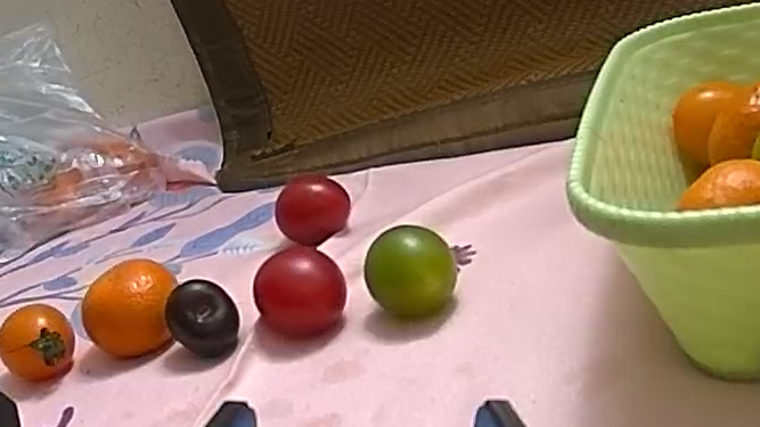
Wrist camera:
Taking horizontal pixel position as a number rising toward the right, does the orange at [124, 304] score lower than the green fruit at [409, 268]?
Yes.
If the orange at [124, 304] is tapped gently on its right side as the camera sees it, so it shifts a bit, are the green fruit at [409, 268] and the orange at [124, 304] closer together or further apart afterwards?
Further apart.
